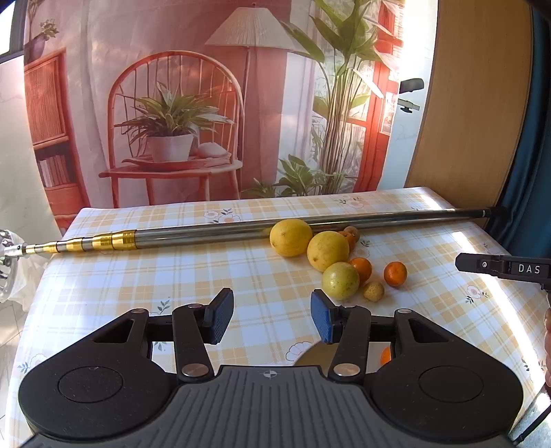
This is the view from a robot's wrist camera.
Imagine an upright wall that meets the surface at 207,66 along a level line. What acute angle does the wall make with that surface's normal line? 88 degrees.
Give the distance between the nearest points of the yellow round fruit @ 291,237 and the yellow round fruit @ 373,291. 9.6 cm.
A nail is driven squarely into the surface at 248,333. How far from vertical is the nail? 0 degrees.
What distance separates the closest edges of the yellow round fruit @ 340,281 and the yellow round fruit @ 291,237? 5.4 cm.
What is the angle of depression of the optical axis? 34 degrees.
